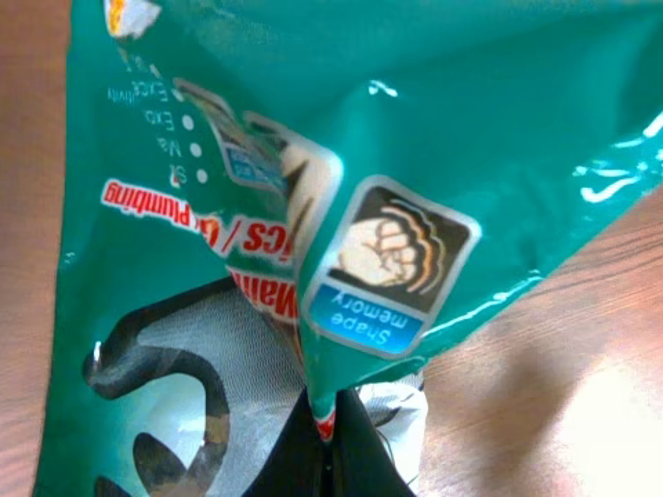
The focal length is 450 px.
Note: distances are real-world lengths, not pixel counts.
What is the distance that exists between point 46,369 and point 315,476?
7.45 inches

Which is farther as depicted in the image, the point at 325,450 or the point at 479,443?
the point at 479,443

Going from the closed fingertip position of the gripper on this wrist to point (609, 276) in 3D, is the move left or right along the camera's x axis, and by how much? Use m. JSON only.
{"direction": "right", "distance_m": 0.190}

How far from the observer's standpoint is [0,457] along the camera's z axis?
0.203 metres

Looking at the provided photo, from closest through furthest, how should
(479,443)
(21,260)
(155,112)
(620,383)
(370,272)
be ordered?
(370,272)
(155,112)
(21,260)
(479,443)
(620,383)

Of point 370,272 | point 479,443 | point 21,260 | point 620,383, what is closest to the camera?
point 370,272

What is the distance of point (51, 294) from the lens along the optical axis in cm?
19.6

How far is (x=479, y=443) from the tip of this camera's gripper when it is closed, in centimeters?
24.3

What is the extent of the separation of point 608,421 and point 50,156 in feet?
1.294

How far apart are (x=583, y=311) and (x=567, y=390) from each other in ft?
0.191

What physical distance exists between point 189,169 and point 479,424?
26.0 cm

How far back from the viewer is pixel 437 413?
27.8cm

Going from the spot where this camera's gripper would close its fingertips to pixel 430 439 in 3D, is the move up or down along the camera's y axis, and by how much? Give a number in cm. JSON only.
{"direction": "down", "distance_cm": 8.6}

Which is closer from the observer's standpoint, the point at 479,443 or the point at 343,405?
the point at 343,405

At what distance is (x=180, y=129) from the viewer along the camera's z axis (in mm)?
114

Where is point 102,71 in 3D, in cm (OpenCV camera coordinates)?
(-6.1, -4.7, 11.9)

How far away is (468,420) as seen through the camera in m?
0.288

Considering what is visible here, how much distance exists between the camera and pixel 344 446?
6.9 centimetres

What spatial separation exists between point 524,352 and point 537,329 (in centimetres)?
1.8

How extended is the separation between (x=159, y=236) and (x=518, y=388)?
260 millimetres

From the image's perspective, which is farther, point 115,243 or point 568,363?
point 568,363

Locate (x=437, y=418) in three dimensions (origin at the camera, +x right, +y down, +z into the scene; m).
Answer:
(0.066, 0.107, 0.279)

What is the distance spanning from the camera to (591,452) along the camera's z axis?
0.334 m

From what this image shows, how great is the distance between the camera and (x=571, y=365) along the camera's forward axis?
30.7cm

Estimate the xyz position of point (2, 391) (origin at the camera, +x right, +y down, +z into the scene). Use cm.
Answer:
(-14.7, 6.4, 19.8)

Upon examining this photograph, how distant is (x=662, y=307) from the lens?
325 millimetres

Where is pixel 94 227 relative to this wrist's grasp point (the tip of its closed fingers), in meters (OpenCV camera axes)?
(-0.069, -0.040, 0.037)
